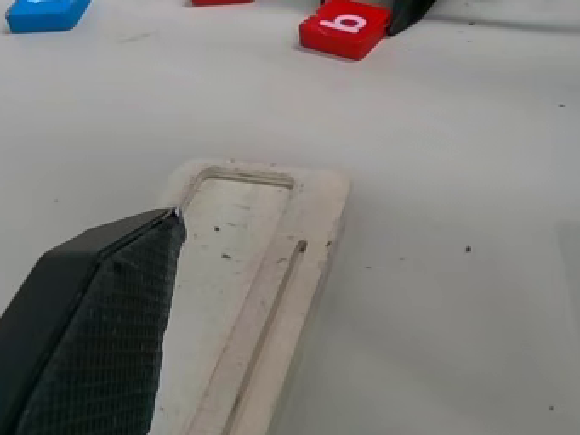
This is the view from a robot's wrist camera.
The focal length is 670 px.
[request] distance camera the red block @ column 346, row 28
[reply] Close to 283 mm.
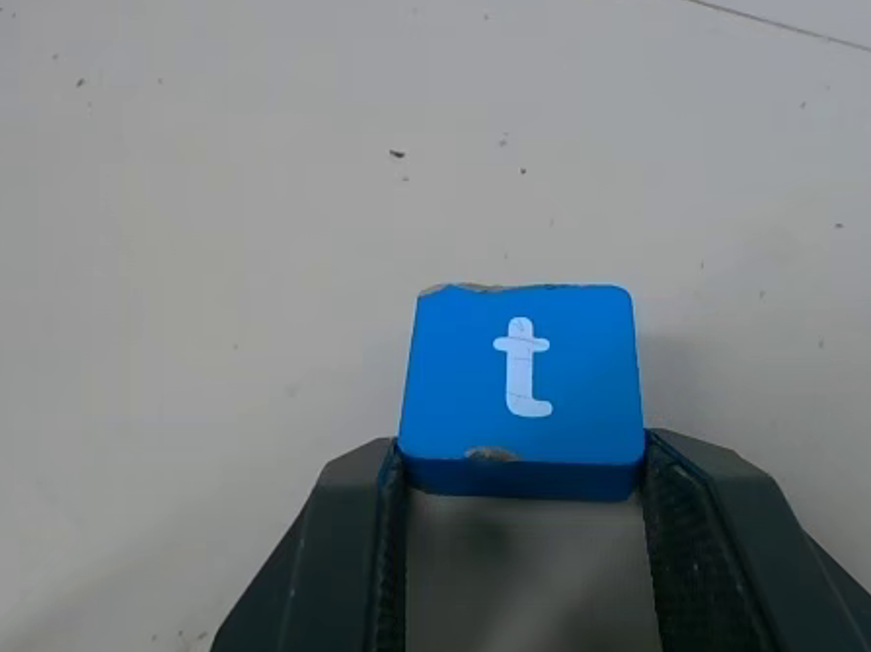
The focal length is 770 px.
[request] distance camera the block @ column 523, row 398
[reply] Close to 93 mm.
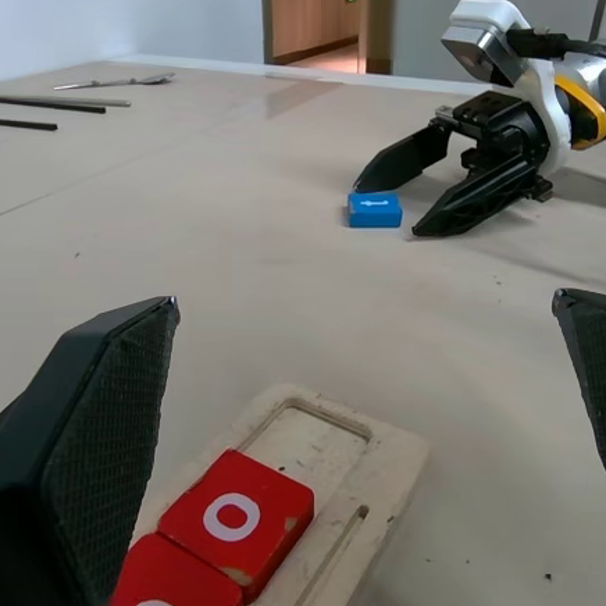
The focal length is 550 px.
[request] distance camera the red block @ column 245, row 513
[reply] Close to 143 mm.
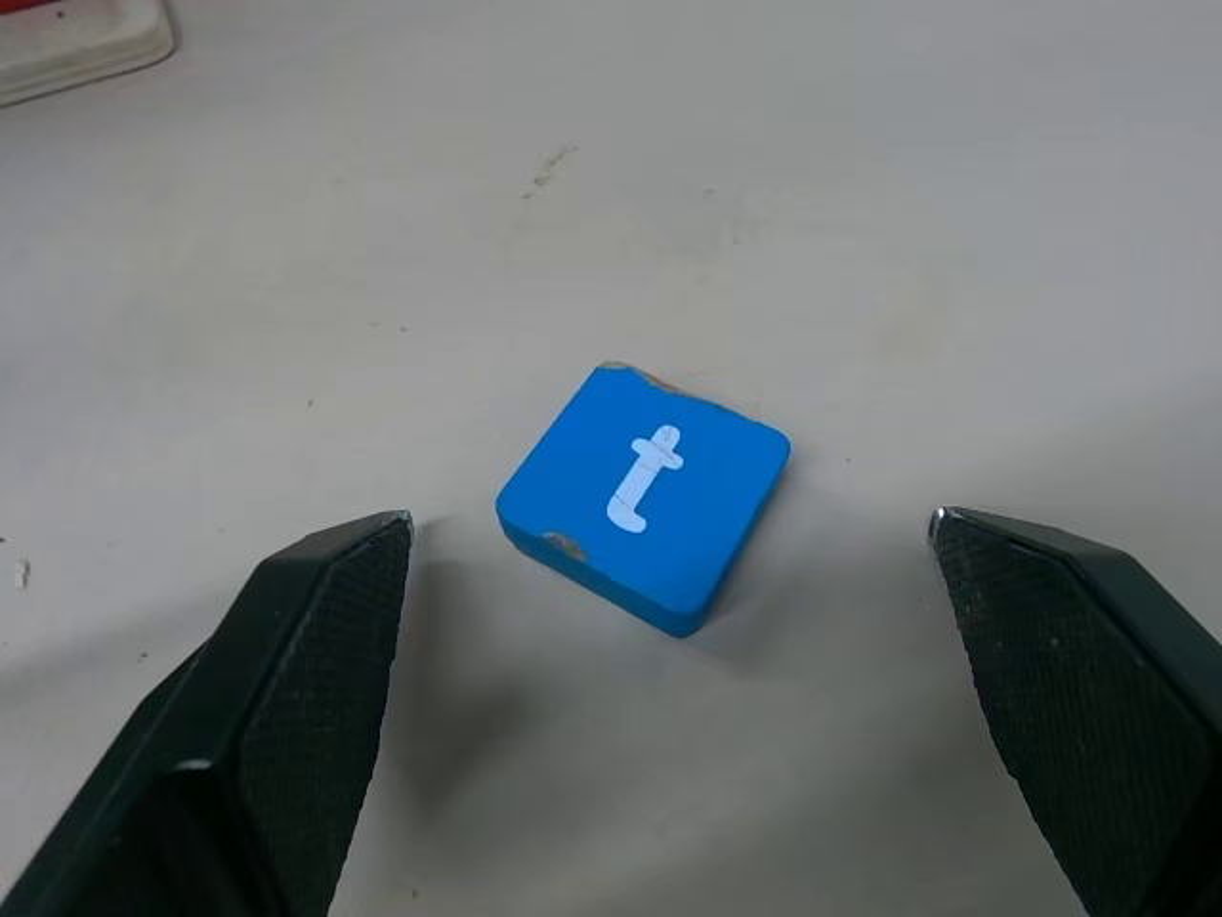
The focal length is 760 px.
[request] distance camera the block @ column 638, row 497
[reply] Close to 101 mm.
